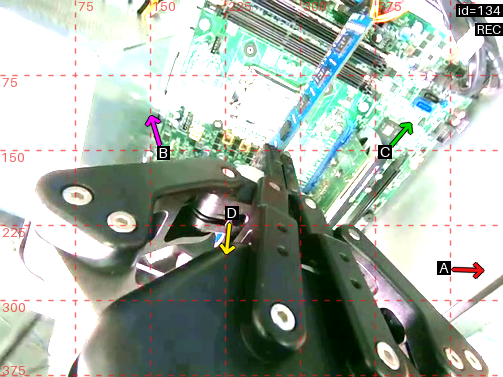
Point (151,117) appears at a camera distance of 29.3 cm.
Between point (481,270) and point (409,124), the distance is 15.3 cm.
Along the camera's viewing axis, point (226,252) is 8.5 cm out.
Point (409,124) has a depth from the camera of 28.7 cm.
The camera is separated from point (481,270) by 17.8 cm.
